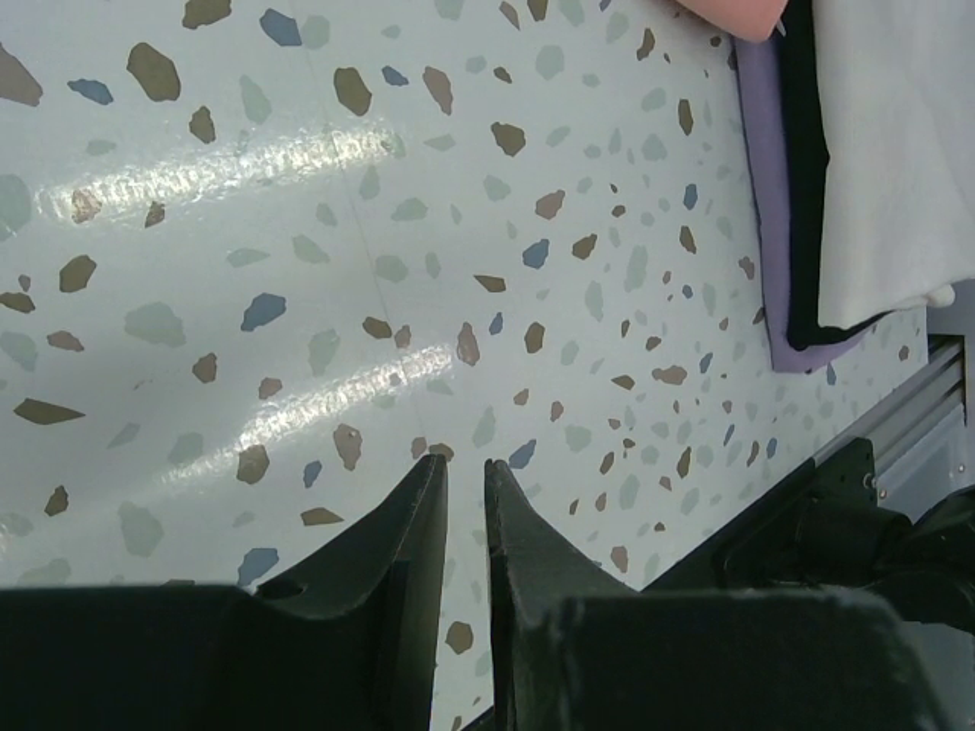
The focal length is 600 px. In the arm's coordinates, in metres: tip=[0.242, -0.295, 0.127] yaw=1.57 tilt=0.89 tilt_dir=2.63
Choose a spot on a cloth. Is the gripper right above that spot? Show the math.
Cloth: pixel (895, 61)
Spot straight below the gripper: (326, 404)
Gap right in the picture ~ 0.306 m
Gap up in the picture ~ 0.183 m
Picture right, in the arm's axes = (cos(yaw), sin(yaw)) = (cos(1.57), sin(1.57)) = (0.001, 1.000)
Picture up, in the arm's axes = (-sin(yaw), cos(yaw)) = (-1.000, 0.001)
Move = gap right * picture right + gap up * picture up = 0.306 * (0.001, 1.000) + 0.183 * (-1.000, 0.001) = (-0.183, 0.306) m
Target = tip + move = (0.242, -0.295) + (-0.183, 0.306) = (0.059, 0.011) m
Distance to move = sqrt((-0.183)**2 + 0.306**2) = 0.357 m
Lined up (within 0.02 m)? 0.357 >= 0.02, so no
